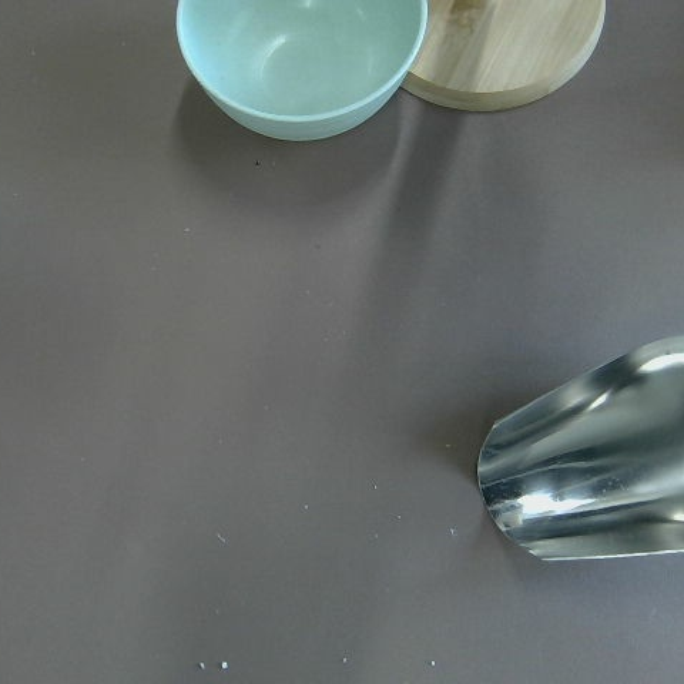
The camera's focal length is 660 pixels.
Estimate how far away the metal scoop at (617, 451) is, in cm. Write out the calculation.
Actual span: about 9.3 cm
Opposite edges: (611, 361), (626, 556)
Span in pixels = sqrt((626 - 611)^2 + (556 - 361)^2) = 196 px
Depth = focal length * actual span / span in pixels = 660 * 9.3 / 196 = 31.3 cm
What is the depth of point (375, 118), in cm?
39.6
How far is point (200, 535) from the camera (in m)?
0.344
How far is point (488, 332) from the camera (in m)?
0.360
